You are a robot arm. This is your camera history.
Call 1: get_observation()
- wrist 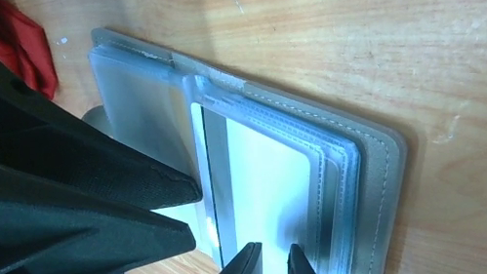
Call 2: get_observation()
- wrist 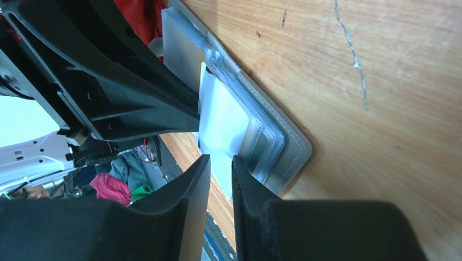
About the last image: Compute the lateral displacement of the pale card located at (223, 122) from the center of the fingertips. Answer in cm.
0.3 centimeters to the right
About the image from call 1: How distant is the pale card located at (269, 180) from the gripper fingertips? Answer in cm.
roughly 2.6 centimeters
